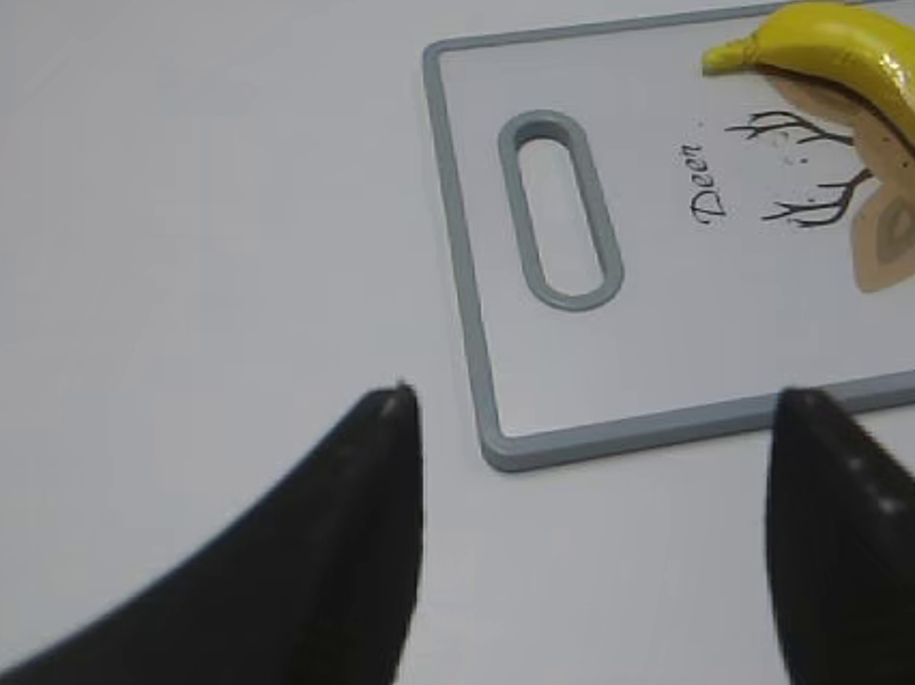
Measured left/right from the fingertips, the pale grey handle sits 0.012 m to the left.
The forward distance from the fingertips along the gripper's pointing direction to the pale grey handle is 0.365 m.
